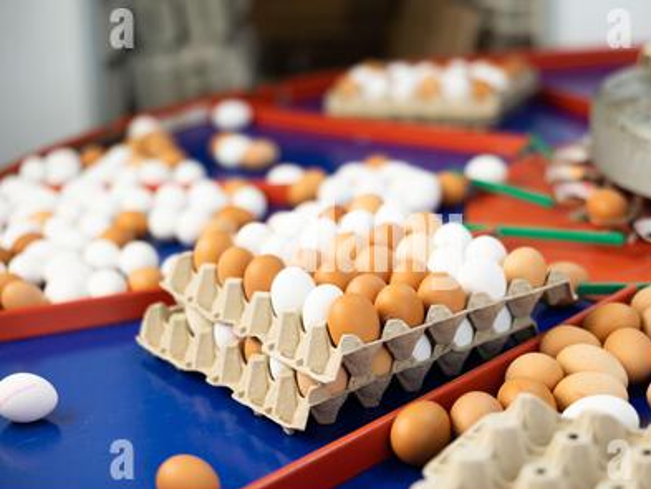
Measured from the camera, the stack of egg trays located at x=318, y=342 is 1.3 m away.
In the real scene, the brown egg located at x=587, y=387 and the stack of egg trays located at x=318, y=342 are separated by 0.2 m, point to point.
